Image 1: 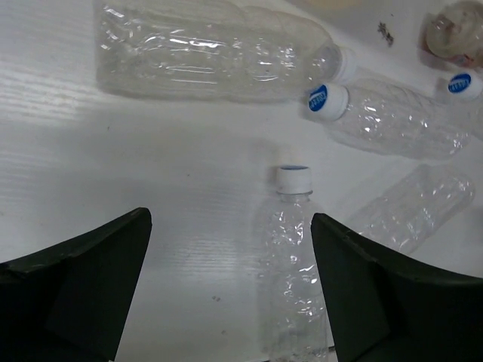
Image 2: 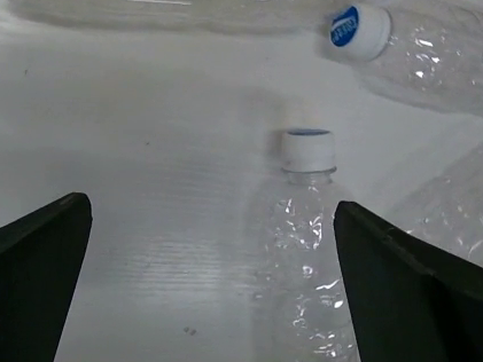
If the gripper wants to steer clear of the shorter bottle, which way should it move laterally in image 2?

left

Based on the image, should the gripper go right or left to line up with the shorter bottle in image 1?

right

